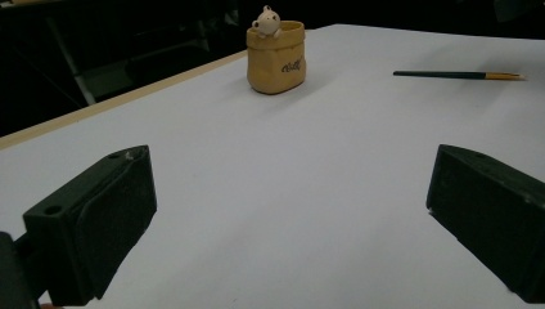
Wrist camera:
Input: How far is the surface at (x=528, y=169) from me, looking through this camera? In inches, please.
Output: 8.8 inches
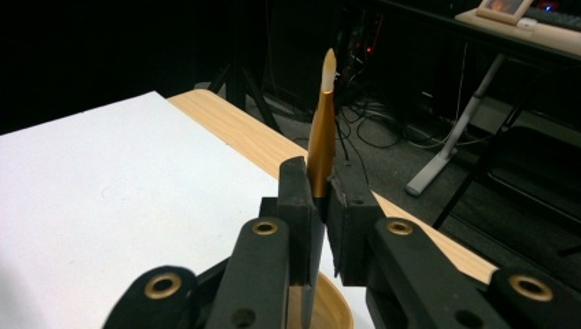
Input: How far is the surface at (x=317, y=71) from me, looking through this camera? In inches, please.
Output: 64.3 inches
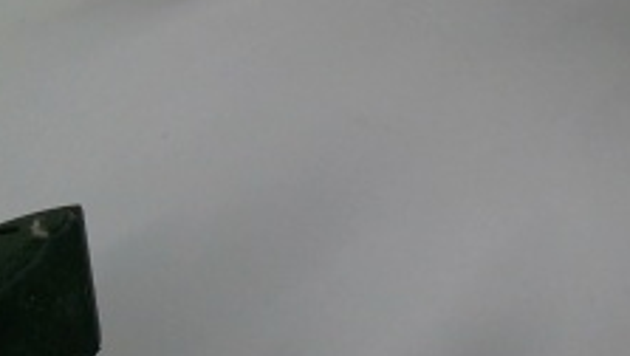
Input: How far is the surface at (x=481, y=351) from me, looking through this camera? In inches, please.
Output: 5.7 inches
